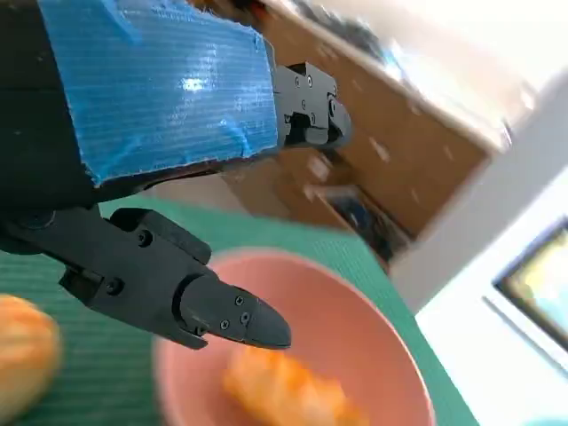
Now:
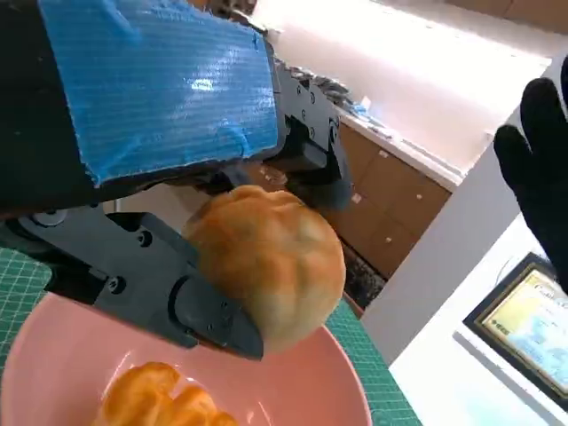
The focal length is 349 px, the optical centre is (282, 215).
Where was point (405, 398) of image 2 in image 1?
[442, 366]
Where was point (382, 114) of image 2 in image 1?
[412, 61]
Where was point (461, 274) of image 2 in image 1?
[492, 239]
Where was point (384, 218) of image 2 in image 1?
[411, 174]
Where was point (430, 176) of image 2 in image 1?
[462, 130]
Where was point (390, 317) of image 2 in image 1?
[418, 276]
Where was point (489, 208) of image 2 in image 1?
[527, 174]
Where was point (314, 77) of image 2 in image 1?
[340, 20]
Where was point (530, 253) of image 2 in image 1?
[564, 217]
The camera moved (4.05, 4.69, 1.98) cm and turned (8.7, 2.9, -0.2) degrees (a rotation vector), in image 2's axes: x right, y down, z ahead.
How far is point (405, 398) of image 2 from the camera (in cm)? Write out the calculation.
Same point in image 1: (442, 366)
Lens distortion: small
Without the rotation = (442, 366) rotated by (-8.7, -2.9, 0.2) degrees = (432, 430)
Disparity in y = 430 - 398 = 32 px
Pixels from centre = 430 - 215 = 215 px
Depth = (focal length * move down - pixels from centre * move ahead) / disparity = (349 * 4.69 - 215 * 1.98) / 32 = (1636.81 - 425.7) / 32 = 1211.11 / 32 = 37.8 cm
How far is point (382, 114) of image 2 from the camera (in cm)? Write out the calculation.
Same point in image 1: (412, 61)
Lens distortion: small
Without the rotation = (412, 61) rotated by (-8.7, -2.9, 0.2) degrees = (387, 123)
Disparity in y = 123 - 114 = 9 px, too small to triangulate
Depth by eye: about 215.9 cm
